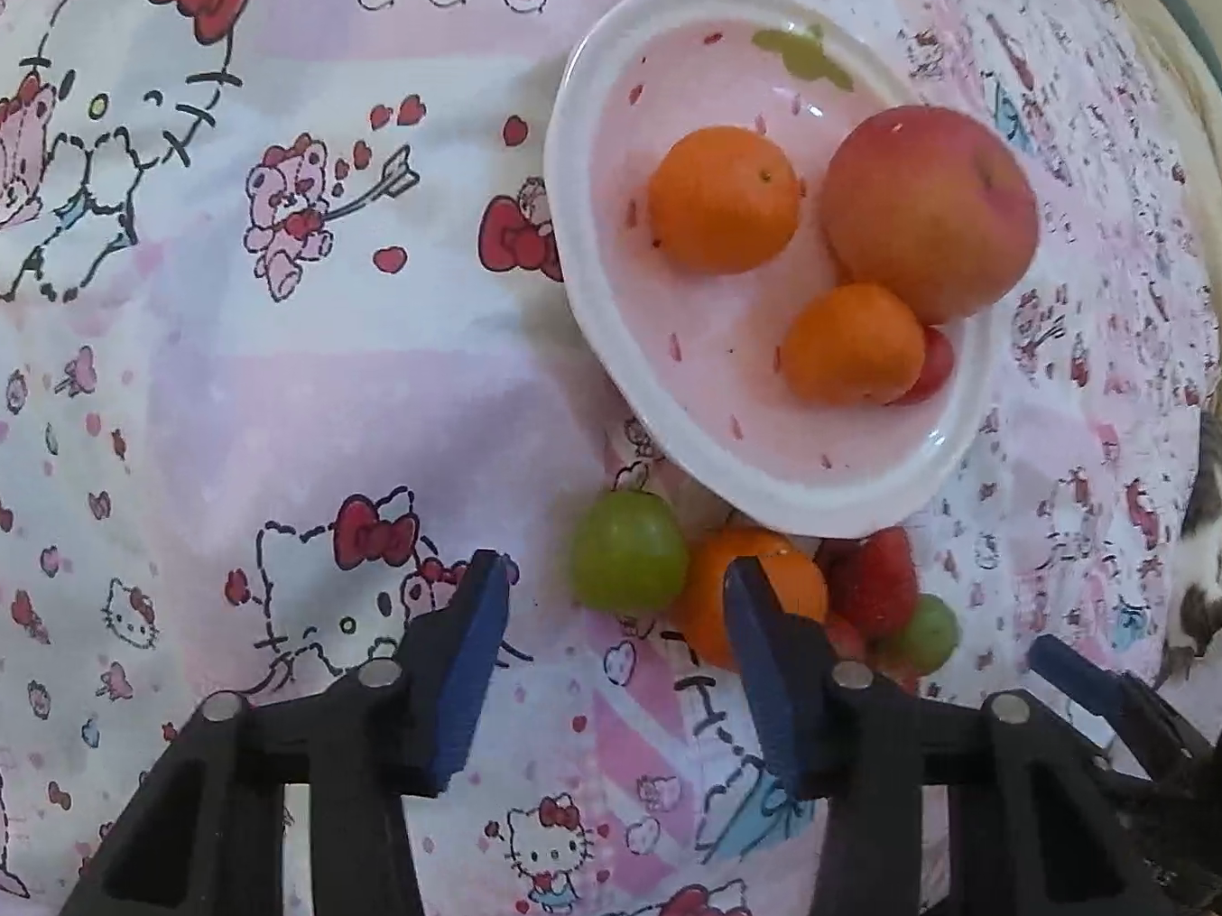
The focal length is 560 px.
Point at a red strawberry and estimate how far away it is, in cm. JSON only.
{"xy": [869, 574], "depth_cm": 15.6}
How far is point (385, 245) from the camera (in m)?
0.125
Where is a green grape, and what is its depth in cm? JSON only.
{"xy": [628, 550], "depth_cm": 13.1}
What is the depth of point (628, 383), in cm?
13.0
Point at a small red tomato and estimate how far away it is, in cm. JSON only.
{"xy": [939, 363], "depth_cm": 17.9}
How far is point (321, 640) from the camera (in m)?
0.117
